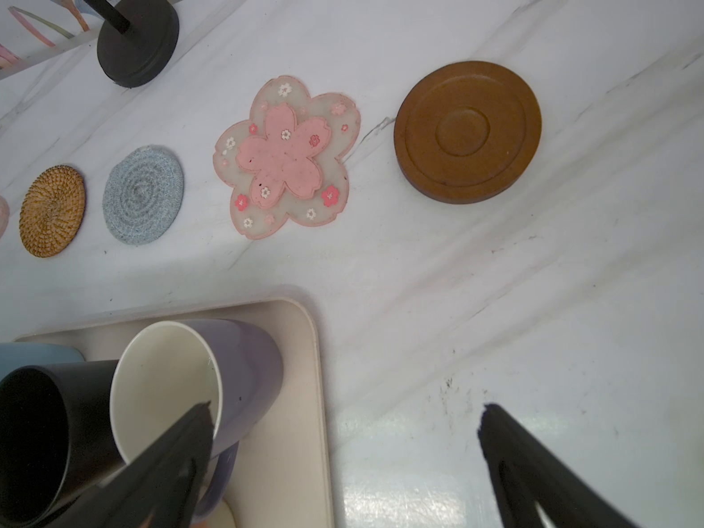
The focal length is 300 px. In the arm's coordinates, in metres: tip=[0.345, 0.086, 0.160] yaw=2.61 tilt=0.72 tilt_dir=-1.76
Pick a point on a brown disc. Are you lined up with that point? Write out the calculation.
Brown disc: pixel (467, 132)
Going straight down, the gripper lands at: (394, 361)
Gap right in the picture ~ 0.066 m
Gap up in the picture ~ 0.165 m
Picture right, in the arm's axes = (cos(yaw), sin(yaw)) = (cos(2.61), sin(2.61)) = (-0.862, 0.507)
Picture up, in the arm's axes = (-sin(yaw), cos(yaw)) = (-0.507, -0.862)
Move = gap right * picture right + gap up * picture up = 0.066 * (-0.862, 0.507) + 0.165 * (-0.507, -0.862) = (-0.141, -0.109) m
Target = tip + move = (0.345, 0.086) + (-0.141, -0.109) = (0.204, -0.023) m
Distance to move = sqrt((-0.141)**2 + (-0.109)**2) = 0.178 m
Lined up (within 0.02 m)? 0.178 >= 0.02, so no
